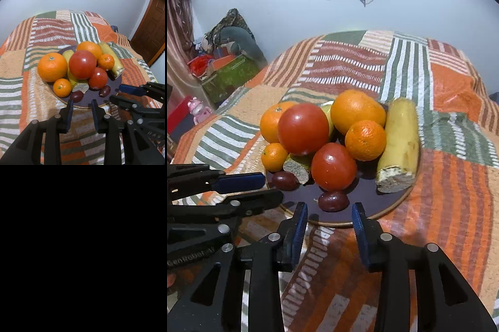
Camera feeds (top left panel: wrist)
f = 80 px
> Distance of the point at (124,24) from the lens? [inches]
47.4 in
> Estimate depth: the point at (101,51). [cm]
17.4 cm
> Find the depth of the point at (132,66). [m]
0.236 m
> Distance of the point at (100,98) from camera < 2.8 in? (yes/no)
no
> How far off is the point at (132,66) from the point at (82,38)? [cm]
23.2 cm
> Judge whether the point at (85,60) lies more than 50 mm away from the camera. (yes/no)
yes
